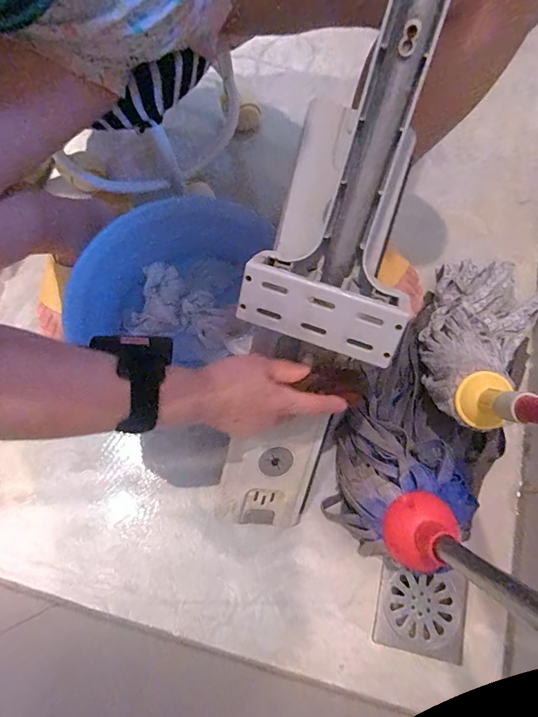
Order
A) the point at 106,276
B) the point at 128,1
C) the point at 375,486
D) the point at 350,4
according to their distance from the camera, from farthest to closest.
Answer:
the point at 106,276 → the point at 375,486 → the point at 350,4 → the point at 128,1

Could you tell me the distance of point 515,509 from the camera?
0.512 metres

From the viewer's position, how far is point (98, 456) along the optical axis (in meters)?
0.533

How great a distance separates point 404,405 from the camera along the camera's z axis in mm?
502

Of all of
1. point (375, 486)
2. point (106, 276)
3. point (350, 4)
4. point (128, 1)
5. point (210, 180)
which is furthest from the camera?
point (210, 180)

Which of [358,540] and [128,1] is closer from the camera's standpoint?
[128,1]

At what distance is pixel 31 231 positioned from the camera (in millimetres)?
520

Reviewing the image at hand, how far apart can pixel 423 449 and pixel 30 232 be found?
1.793ft

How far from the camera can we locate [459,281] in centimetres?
56.2

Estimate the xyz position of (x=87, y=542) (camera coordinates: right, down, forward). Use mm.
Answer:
(-222, 224, 503)

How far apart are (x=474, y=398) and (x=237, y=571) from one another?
330 millimetres

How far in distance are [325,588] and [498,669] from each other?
0.657 feet

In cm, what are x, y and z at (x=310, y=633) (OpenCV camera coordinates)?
(4.7, 31.4, 47.0)

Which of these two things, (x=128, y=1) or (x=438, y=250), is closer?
(x=128, y=1)

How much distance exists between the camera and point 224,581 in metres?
0.485

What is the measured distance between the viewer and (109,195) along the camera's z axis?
570 mm

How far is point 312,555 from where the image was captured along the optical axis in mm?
494

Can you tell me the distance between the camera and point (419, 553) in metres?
0.419

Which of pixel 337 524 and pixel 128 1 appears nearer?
pixel 128 1

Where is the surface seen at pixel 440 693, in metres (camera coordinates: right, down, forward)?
(0.185, 0.362, 0.447)

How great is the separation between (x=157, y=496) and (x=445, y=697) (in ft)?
1.282

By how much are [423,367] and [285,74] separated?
22.49 inches

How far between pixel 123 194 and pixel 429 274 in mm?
451
